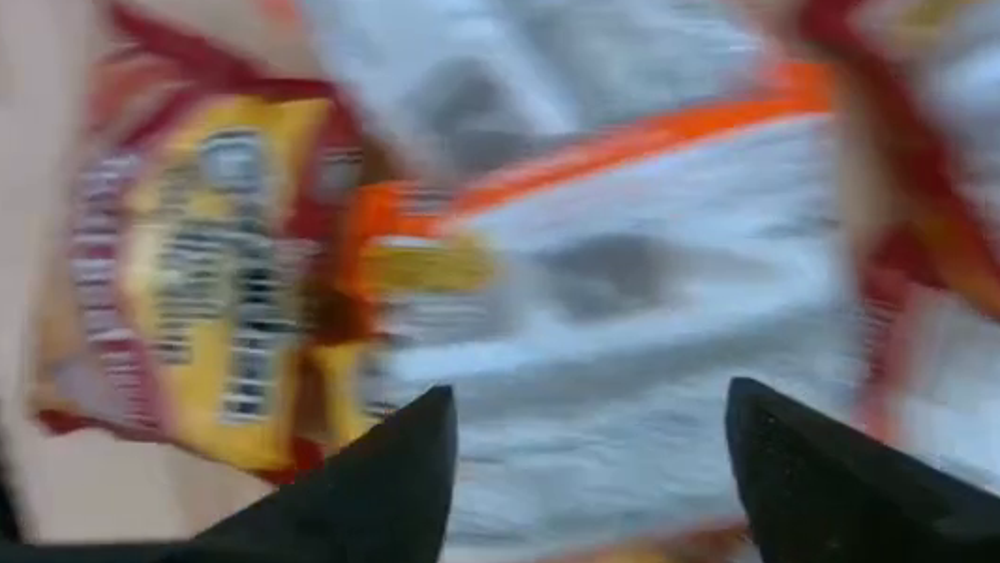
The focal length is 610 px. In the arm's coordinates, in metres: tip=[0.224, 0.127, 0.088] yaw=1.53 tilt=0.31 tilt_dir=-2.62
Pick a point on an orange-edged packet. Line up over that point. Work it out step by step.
Orange-edged packet: at (631, 314)
Going straight down, the gripper lands at: (606, 368)
Gap right in the picture ≈ 0.005 m
Gap up in the picture ≈ 0.013 m
Picture right, in the arm's axes = (cos(yaw), sin(yaw)) = (cos(1.53), sin(1.53)) = (0.041, 0.999)
Picture up, in the arm's axes = (-sin(yaw), cos(yaw)) = (-0.999, 0.041)
Move = gap right * picture right + gap up * picture up = 0.005 * (0.041, 0.999) + 0.013 * (-0.999, 0.041) = (-0.013, 0.006) m
Goal = tip + move = (0.224, 0.127) + (-0.013, 0.006) = (0.211, 0.133) m
Length of the move = sqrt((-0.013)^2 + 0.006^2) = 0.014 m
Lined up before the move (within 0.02 m)? 0.014 < 0.02, so yes
